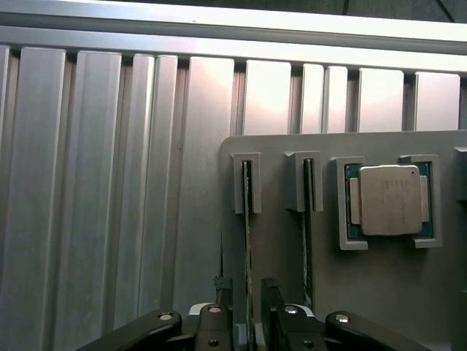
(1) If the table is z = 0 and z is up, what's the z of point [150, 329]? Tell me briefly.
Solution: It's 4.0 inches up.
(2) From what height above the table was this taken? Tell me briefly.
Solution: It's 7.7 inches up.
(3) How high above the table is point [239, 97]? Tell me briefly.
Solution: Its height is 0.0 inches.
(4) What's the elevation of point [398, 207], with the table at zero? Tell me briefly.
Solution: It's 0.8 inches up.
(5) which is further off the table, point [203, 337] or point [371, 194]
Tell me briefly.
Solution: Point [203, 337] is higher.
